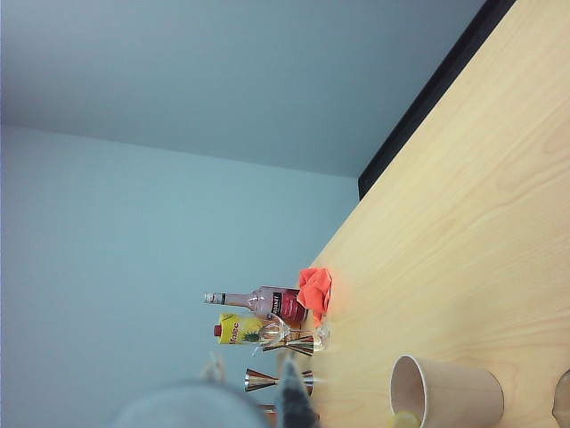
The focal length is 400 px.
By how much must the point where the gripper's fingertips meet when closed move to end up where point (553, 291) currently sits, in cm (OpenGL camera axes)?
(24.6, -3.4, -27.1)

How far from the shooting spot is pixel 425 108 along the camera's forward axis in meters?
2.070

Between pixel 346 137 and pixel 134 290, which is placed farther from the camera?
pixel 346 137

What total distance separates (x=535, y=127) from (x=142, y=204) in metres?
2.208

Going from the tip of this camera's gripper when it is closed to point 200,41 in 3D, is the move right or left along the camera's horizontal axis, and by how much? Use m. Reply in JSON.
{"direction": "left", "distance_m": 0.386}

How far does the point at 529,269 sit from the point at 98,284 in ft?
6.846

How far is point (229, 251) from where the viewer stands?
2322mm

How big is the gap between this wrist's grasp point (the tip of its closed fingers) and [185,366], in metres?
2.081

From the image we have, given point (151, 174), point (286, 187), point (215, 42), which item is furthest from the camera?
point (286, 187)

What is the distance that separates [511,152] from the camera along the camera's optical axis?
0.441m

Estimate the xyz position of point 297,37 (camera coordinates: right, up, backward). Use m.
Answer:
(0.034, 0.763, -1.767)

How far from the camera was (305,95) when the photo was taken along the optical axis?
2081 mm

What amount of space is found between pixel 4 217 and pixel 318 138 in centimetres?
174.7

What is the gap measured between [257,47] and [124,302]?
140.1 cm

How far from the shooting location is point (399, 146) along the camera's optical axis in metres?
2.331

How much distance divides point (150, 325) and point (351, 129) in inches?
59.15

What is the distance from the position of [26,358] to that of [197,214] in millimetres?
1068

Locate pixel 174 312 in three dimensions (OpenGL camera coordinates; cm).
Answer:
(-59.7, -51.3, -209.0)

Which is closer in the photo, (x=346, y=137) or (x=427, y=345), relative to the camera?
(x=427, y=345)

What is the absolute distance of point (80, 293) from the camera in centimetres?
203.0

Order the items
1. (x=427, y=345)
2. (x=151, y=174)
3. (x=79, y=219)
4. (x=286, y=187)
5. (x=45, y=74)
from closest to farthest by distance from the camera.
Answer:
1. (x=427, y=345)
2. (x=45, y=74)
3. (x=79, y=219)
4. (x=151, y=174)
5. (x=286, y=187)

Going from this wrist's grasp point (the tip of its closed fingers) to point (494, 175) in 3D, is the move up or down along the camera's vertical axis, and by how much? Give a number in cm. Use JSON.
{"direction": "up", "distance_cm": 8.0}

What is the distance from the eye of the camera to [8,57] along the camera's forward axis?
1908mm

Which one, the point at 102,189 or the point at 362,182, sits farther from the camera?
the point at 362,182

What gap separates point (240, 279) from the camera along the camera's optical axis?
2260 mm

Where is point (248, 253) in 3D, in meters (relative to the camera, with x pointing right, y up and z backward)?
(-0.239, -0.238, -2.346)

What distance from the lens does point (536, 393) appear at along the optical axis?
37.0cm
